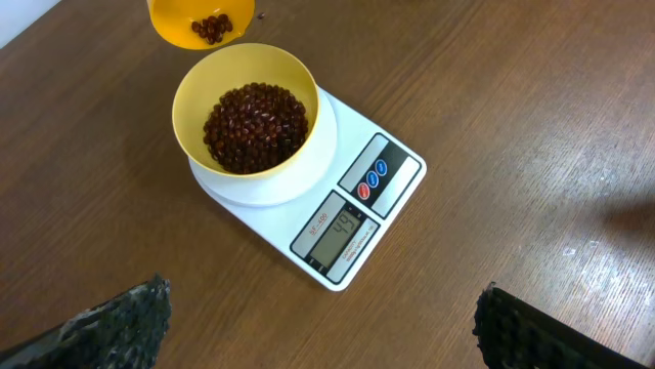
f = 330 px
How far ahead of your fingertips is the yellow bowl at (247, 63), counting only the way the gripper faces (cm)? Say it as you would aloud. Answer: Twenty-five centimetres
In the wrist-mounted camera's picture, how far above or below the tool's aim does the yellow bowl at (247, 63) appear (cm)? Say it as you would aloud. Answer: Four centimetres up
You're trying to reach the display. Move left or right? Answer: Right
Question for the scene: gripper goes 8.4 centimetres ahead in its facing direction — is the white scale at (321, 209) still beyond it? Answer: Yes
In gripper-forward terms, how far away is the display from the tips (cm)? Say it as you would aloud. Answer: Nineteen centimetres
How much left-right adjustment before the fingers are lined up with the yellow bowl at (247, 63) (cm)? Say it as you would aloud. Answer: Seven centimetres left
